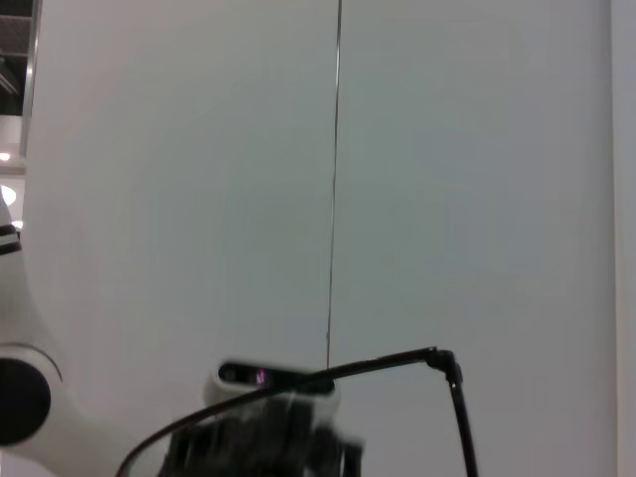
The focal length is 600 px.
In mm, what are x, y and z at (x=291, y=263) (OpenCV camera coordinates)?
(-42, 30, 754)

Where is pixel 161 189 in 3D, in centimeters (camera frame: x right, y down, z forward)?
(-20.6, -6.4, 76.0)

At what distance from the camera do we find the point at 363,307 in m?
0.75

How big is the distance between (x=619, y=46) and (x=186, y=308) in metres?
0.61

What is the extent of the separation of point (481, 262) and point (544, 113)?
0.654 ft

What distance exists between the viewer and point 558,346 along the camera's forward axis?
741 mm

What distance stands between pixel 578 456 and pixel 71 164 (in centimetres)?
72.2

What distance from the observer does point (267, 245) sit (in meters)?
0.76

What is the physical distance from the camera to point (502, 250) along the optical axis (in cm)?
74.1

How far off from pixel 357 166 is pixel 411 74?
131 mm

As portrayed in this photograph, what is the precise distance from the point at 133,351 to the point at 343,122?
0.39 meters

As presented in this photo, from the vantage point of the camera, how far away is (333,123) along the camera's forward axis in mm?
750

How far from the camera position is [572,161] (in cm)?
74.7

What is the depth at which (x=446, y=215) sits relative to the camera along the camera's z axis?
2.436ft

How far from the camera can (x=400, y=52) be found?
2.427 feet

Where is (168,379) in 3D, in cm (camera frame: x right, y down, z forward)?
(-19.5, 17.4, 75.6)

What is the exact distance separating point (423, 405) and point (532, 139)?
1.165 ft

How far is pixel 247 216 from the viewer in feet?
2.48
